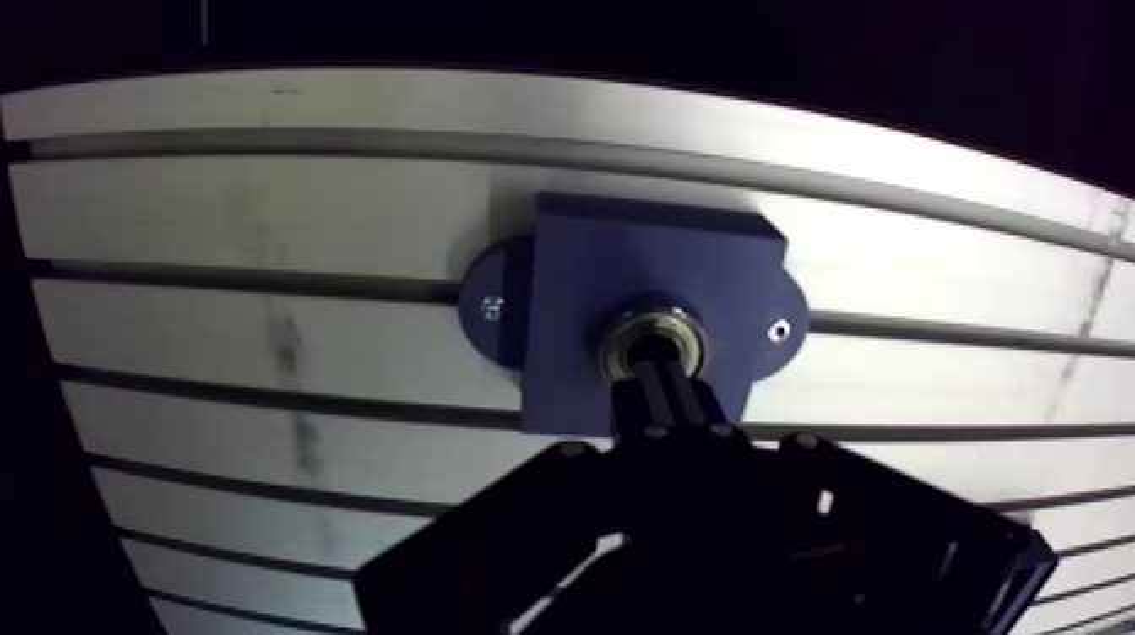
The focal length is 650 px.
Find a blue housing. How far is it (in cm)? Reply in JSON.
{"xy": [591, 262], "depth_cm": 18.6}
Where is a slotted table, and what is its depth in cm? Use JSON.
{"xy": [254, 203], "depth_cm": 20.1}
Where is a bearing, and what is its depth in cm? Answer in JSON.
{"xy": [651, 316], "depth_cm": 18.6}
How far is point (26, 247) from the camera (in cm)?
20.4
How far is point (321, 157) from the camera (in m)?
0.195
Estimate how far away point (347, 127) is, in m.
0.190
